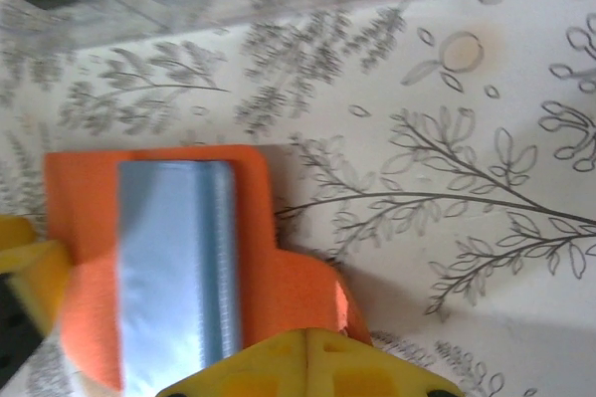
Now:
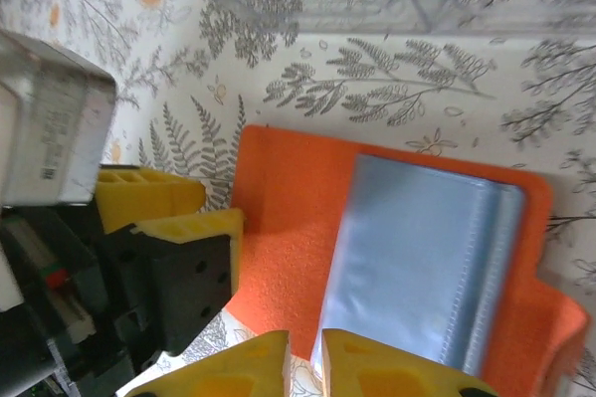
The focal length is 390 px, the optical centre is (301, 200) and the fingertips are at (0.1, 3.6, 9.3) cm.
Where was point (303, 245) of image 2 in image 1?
[107, 268]
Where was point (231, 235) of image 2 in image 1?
[15, 272]
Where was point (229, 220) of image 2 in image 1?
[27, 256]
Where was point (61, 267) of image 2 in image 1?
out of view
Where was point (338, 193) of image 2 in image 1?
[115, 207]
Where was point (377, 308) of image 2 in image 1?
[153, 322]
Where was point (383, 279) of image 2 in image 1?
[151, 288]
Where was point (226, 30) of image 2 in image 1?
[21, 56]
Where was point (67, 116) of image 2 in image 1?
out of view
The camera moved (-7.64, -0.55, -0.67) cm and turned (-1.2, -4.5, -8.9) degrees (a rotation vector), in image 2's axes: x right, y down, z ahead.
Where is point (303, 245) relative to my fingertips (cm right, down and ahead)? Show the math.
Match in image 1: (107, 268)
Lens distortion: small
With the camera's turn undone = (107, 268) rotated by (1.2, 4.5, 8.9) degrees = (137, 230)
Shift in x = 137 - 303 = -166 px
Pixels from centre = 137 - 301 = -164 px
Depth = (focal length * move right - pixels from centre * move ahead) / shift = (390 * (-7.64) - (-164) * (-0.67)) / (-166) = (-2979.6 - 109.88) / (-166) = -3089.48 / (-166) = 18.6 cm
Right of the camera = (x - centre x) * depth / focal length = (303 - 301) * 18.6 / 390 = 0.1 cm
Down from the camera = (y - centre y) * depth / focal length = (245 - 200) * 18.6 / 390 = 2.1 cm
Offset = (right, down, depth) - fingertips = (0.1, 2.1, 18.6) - (0.1, 3.6, 9.3) = (0.0, -1.5, 9.3) cm
Is that point where the fingertips would close? no
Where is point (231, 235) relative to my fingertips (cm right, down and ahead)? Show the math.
Match in image 1: (15, 272)
Lens distortion: small
With the camera's turn undone = (15, 272) rotated by (1.2, 4.5, 8.9) degrees = (54, 220)
Shift in x = 54 - 231 = -177 px
Pixels from centre = 54 - 301 = -247 px
Depth = (focal length * move right - pixels from centre * move ahead) / shift = (390 * (-7.64) - (-247) * (-0.67)) / (-177) = (-2979.6 - 165.49) / (-177) = -3145.09 / (-177) = 17.8 cm
Right of the camera = (x - centre x) * depth / focal length = (231 - 301) * 17.8 / 390 = -3.2 cm
Down from the camera = (y - centre y) * depth / focal length = (235 - 200) * 17.8 / 390 = 1.6 cm
Offset = (right, down, depth) - fingertips = (-3.2, 1.6, 17.8) - (0.1, 3.6, 9.3) = (-3.3, -2.0, 8.5) cm
Is that point where the fingertips would close? no
